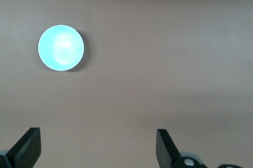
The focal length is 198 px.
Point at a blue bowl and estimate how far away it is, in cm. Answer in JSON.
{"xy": [61, 47], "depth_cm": 55.2}
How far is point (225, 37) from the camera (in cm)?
55.4
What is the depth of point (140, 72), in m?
0.558
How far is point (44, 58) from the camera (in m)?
0.522
